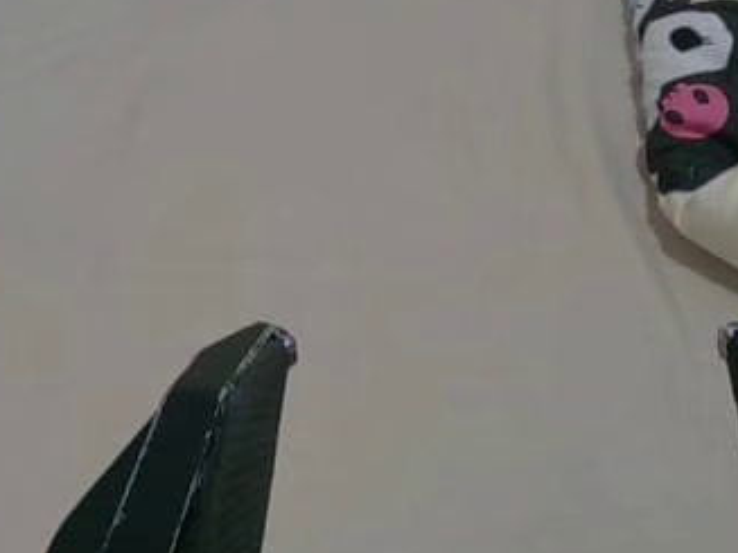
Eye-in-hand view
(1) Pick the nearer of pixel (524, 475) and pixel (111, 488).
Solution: Pixel (111, 488)
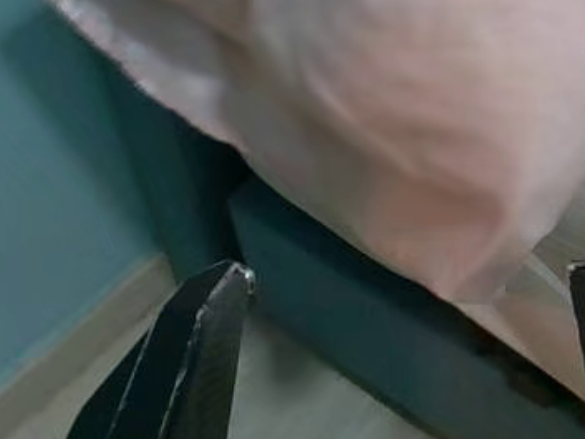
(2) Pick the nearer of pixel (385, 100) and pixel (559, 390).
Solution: Pixel (385, 100)
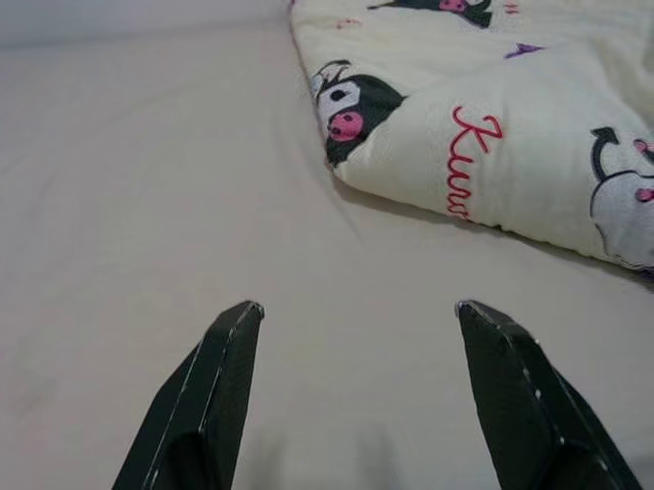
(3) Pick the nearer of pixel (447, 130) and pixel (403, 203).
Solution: Pixel (447, 130)
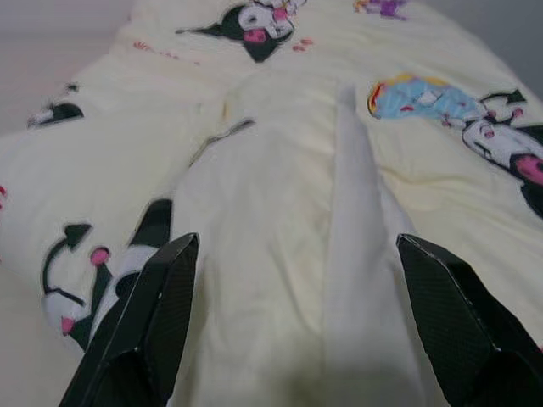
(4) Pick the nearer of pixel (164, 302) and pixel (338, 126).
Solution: Pixel (164, 302)
